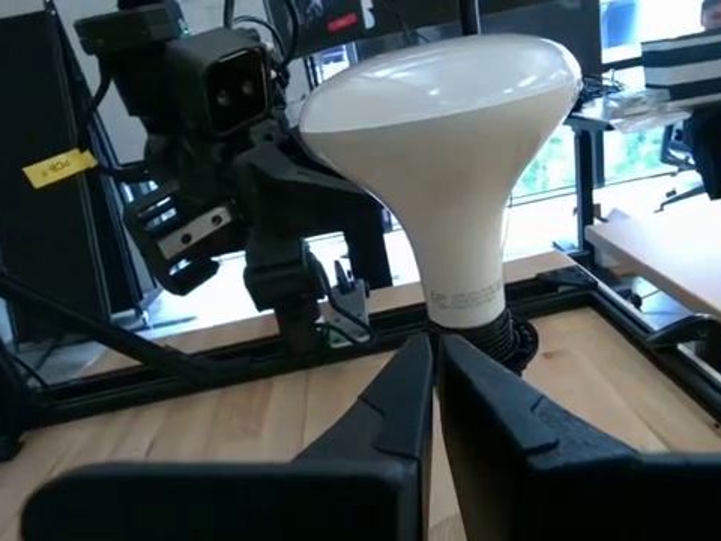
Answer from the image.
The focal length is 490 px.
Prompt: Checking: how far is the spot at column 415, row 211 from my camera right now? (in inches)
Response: around 6.3 inches

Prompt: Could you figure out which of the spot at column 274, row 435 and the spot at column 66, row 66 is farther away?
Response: the spot at column 66, row 66

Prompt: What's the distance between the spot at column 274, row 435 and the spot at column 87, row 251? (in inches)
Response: around 97.6 inches

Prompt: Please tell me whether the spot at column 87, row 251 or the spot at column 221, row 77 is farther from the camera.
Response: the spot at column 87, row 251

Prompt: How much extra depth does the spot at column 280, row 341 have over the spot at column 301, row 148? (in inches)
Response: around 14.3 inches

